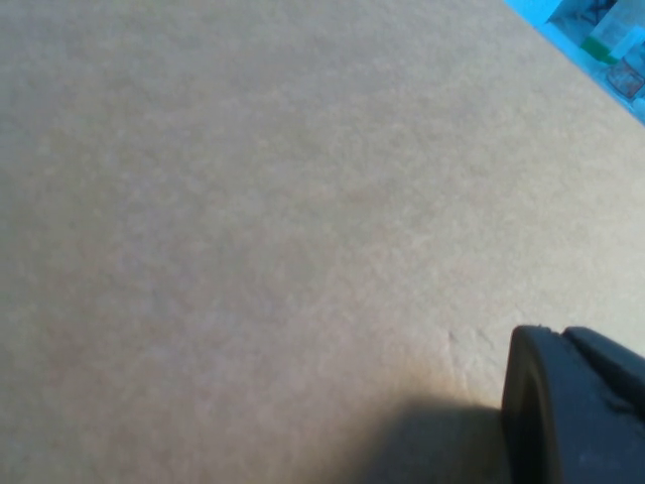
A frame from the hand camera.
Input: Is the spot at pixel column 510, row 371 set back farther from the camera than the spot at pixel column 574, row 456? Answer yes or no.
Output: yes
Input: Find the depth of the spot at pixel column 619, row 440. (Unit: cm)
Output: approx. 7.6 centimeters
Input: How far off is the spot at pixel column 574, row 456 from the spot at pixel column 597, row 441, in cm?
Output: approx. 0.7 centimeters
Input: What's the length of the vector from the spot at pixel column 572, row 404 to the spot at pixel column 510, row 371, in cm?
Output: approx. 2.5 centimeters
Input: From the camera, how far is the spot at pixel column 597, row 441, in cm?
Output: approx. 7.5 centimeters
